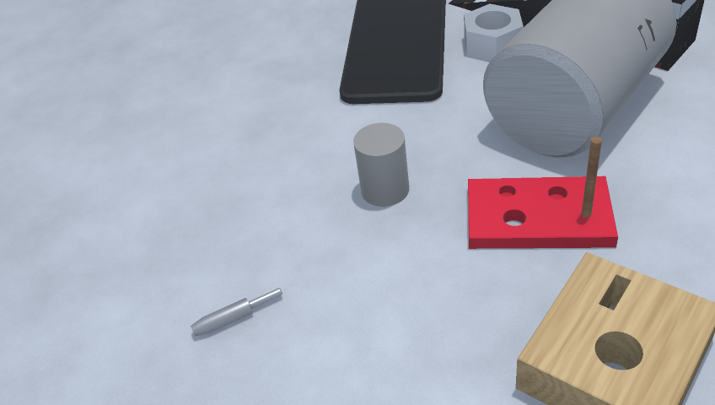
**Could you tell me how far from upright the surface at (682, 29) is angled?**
0°

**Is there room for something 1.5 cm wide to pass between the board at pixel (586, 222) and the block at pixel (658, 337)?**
yes

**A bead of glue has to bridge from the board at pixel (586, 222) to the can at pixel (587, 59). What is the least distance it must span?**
1.5 cm

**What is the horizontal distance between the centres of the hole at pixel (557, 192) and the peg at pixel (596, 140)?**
2.1 cm

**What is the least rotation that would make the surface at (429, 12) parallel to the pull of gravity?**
90°

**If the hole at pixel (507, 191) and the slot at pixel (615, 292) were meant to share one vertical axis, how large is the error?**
9.5 cm

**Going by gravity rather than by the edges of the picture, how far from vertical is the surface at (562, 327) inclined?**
90°

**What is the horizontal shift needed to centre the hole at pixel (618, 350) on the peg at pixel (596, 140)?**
9.6 cm

